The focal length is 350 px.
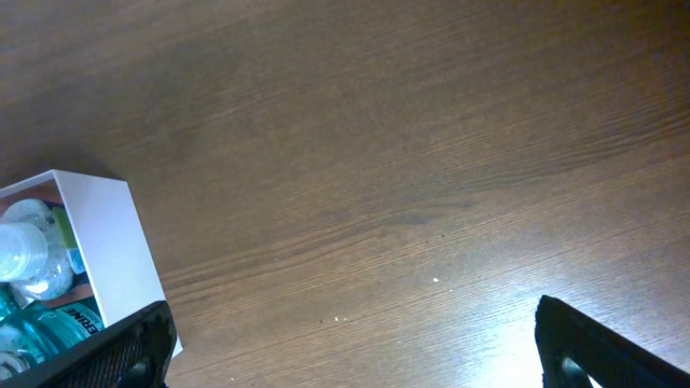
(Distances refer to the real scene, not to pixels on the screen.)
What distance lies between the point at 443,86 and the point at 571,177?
162mm

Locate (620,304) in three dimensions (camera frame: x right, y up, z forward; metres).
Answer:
(0.278, -0.111, 0.345)

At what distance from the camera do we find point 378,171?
0.366 m

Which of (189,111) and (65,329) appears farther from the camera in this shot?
(189,111)

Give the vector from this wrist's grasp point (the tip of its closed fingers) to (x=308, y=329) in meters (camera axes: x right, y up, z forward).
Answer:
(-0.033, -0.104, 0.261)

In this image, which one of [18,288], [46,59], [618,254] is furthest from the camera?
[46,59]

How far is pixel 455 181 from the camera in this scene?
14.24 inches

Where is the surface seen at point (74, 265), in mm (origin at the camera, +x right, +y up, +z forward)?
(-214, -59, 278)

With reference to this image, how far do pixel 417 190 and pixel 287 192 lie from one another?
136mm

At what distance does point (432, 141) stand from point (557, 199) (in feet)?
0.461

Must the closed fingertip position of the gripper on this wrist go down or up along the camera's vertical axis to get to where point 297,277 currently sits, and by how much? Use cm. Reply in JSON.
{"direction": "down", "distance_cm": 5.2}

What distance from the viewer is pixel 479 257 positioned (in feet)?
1.163

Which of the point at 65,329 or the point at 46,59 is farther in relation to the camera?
the point at 46,59

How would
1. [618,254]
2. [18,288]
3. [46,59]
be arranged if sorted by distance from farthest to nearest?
[46,59], [618,254], [18,288]

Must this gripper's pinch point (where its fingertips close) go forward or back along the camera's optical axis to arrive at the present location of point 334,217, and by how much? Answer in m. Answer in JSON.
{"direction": "forward", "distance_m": 0.269}

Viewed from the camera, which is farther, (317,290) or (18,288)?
(317,290)

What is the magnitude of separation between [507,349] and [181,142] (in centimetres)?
40.0

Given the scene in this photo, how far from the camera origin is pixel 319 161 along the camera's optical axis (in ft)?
1.211

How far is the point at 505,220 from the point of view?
14.03 inches

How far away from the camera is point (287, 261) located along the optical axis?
36.2 cm

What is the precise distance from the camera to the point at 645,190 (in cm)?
35.3

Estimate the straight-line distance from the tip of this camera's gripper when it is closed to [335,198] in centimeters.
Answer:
27.2

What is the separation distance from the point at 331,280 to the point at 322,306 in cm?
2.8

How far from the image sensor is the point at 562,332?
82mm

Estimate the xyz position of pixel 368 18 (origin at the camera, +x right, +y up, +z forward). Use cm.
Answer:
(2.9, 19.0, 38.0)

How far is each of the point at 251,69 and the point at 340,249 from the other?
21.7 cm

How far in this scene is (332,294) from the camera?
0.357m
